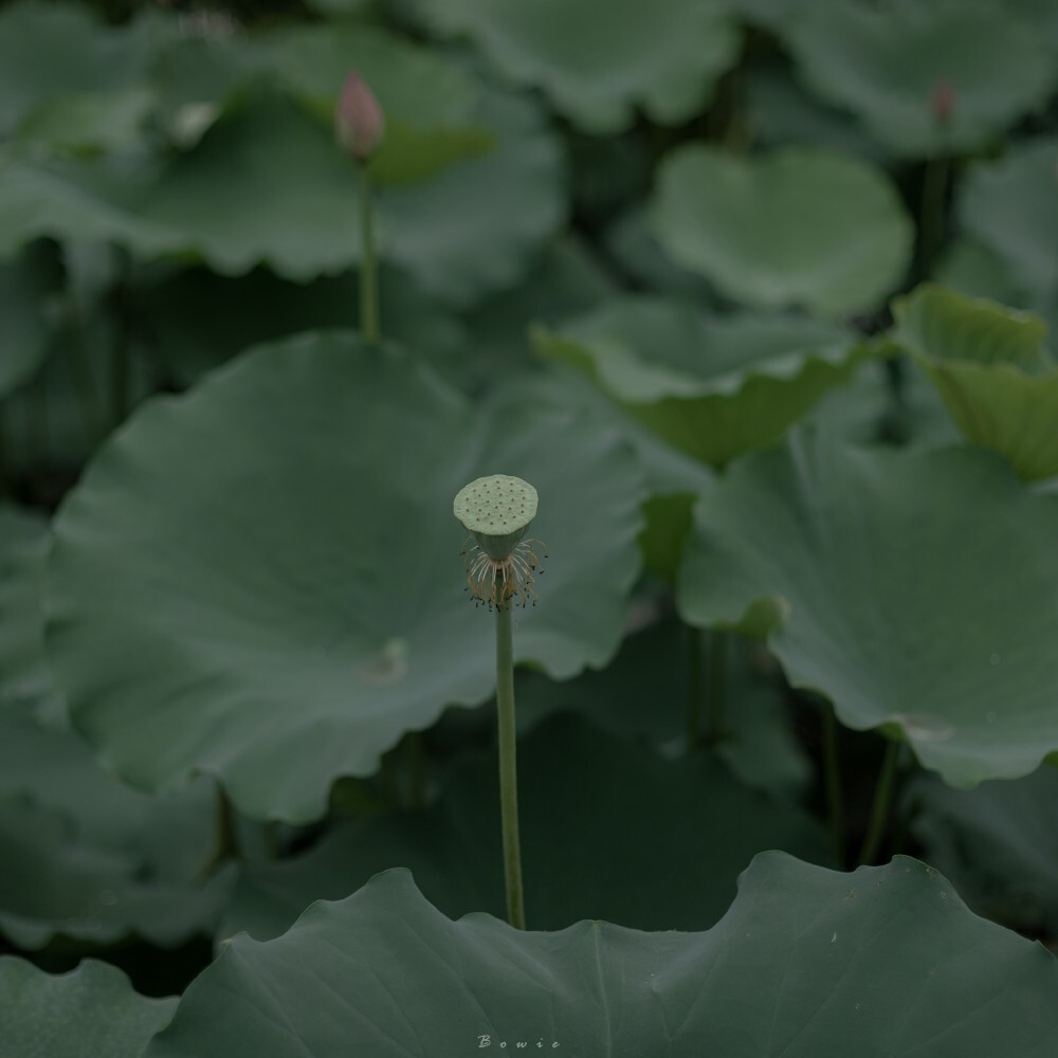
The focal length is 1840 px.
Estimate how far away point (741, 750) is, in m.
1.961
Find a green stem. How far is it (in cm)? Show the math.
Pixel: (509, 762)
Edges: (503, 606), (515, 927)
Span in pixels = sqrt((515 - 503)^2 + (927 - 606)^2) = 321 px
Real span ≈ 22.1 cm
Depth = focal length * real span / span in pixels = 1840 * 22.1 / 321 = 126.7 cm
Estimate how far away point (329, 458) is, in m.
1.732
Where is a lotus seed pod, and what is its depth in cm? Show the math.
Pixel: (498, 539)
Edges: (493, 474), (506, 605)
Span in pixels = sqrt((506 - 493)^2 + (605 - 474)^2) = 132 px
Real span ≈ 8.3 cm
Depth = focal length * real span / span in pixels = 1840 * 8.3 / 132 = 115.7 cm
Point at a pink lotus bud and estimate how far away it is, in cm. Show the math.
Pixel: (359, 119)
Edges: (354, 70), (363, 161)
Span in pixels = sqrt((363 - 354)^2 + (161 - 70)^2) = 91 px
Real span ≈ 8.6 cm
Depth = focal length * real span / span in pixels = 1840 * 8.6 / 91 = 173.9 cm
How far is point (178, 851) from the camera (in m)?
1.958
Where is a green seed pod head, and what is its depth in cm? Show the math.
Pixel: (496, 512)
Edges: (496, 474), (496, 561)
Span in pixels = 561 - 474 = 87 px
Real span ≈ 5.4 cm
Depth = focal length * real span / span in pixels = 1840 * 5.4 / 87 = 114.2 cm
